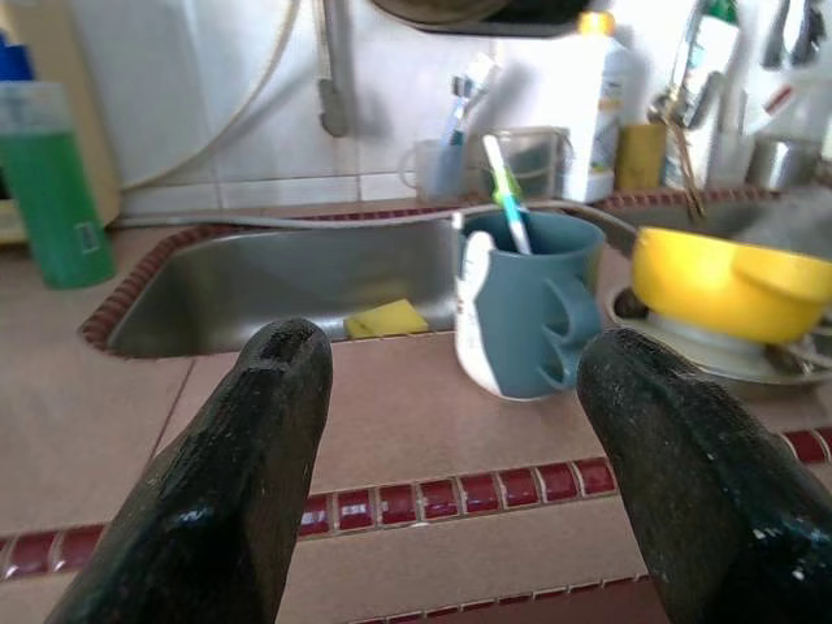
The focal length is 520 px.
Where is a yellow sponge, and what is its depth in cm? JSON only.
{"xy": [384, 319], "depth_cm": 68.6}
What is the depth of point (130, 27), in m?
0.61
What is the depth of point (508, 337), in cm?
27.9
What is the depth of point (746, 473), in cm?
6.0
